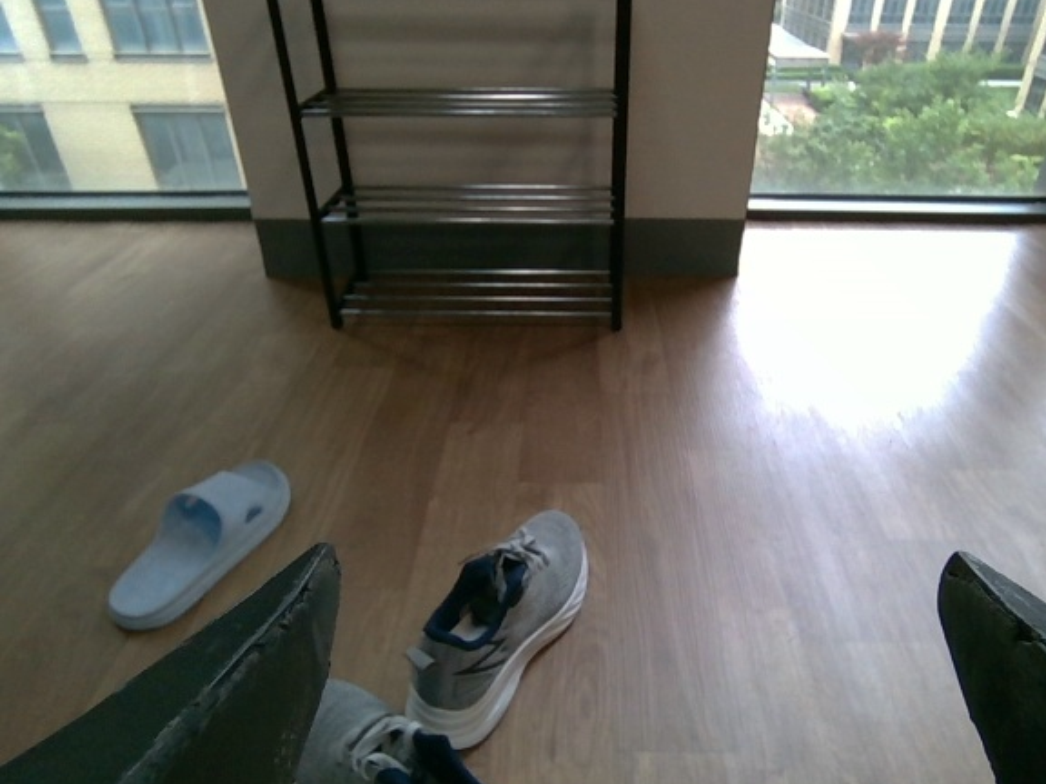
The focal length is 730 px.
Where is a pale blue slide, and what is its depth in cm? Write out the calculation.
Location: (215, 521)
Edges: (112, 616), (273, 466)
Span in pixels = √((273 − 112)² + (616 − 466)²) = 220 px
Physical span ≈ 22.5 cm
Depth = focal length × physical span / span in pixels = 730 × 22.5 / 220 = 74.7 cm
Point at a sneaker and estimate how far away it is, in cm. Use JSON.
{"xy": [518, 594], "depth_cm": 64.0}
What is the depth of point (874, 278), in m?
1.449
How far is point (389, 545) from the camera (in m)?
0.803
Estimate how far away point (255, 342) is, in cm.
117.8
